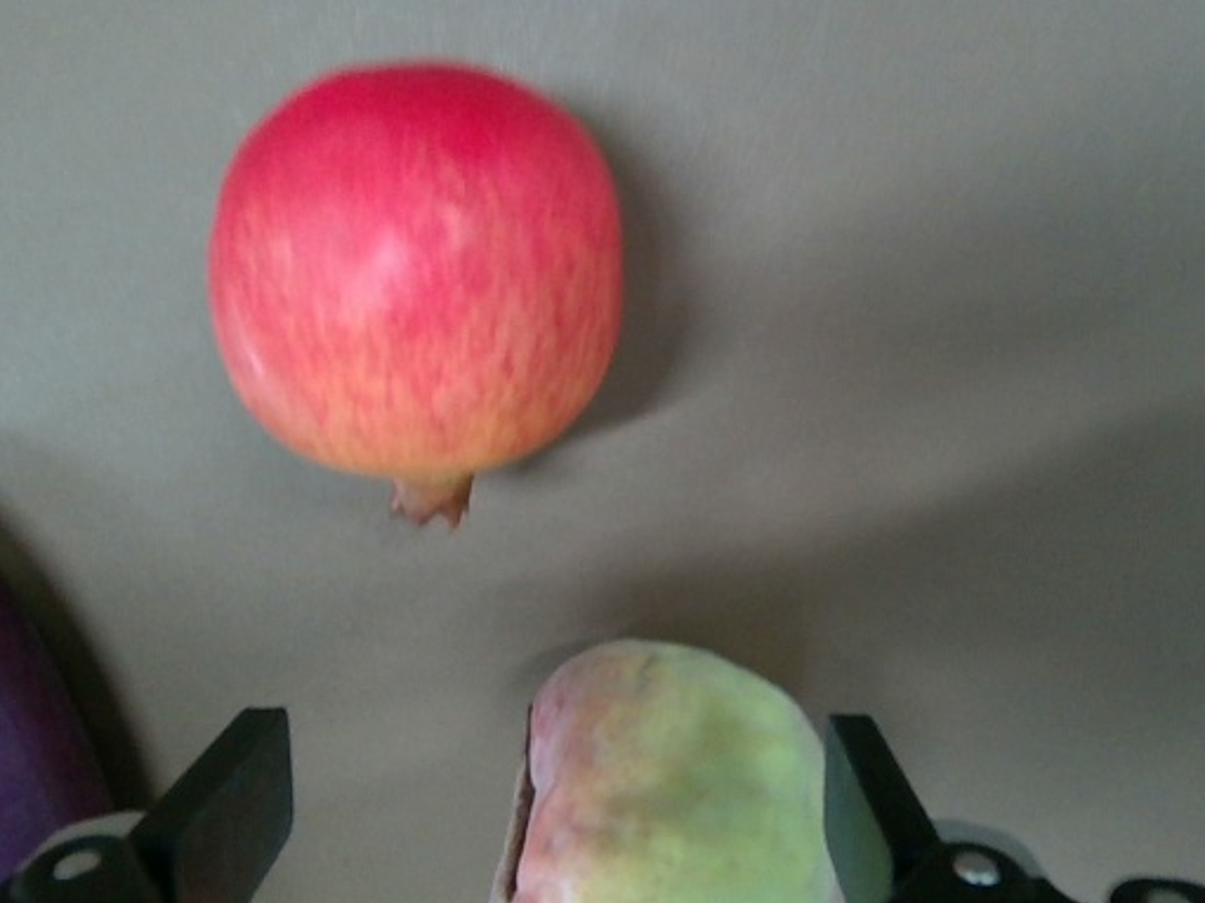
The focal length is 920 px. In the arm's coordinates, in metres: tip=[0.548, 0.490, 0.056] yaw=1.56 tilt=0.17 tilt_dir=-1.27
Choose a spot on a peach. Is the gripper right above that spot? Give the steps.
Peach: pixel (680, 814)
Spot straight below the gripper: (579, 703)
Gap right in the picture ≈ 0.021 m
Gap up in the picture ≈ -0.012 m
Picture right, in the arm's axes = (cos(yaw), sin(yaw)) = (cos(1.56), sin(1.56)) = (0.011, 1.000)
Picture up, in the arm's axes = (-sin(yaw), cos(yaw)) = (-1.000, 0.011)
Move = gap right × picture right + gap up × picture up = 0.021 × (0.011, 1.000) + (-0.012) × (-1.000, 0.011) = (0.012, 0.021) m
Goal = tip + move = (0.548, 0.490) + (0.012, 0.021) = (0.560, 0.511) m
Length of the move = √(0.012² + 0.021²) = 0.024 m
Lined up (within 0.02 m)? 0.024 ≥ 0.02, so no
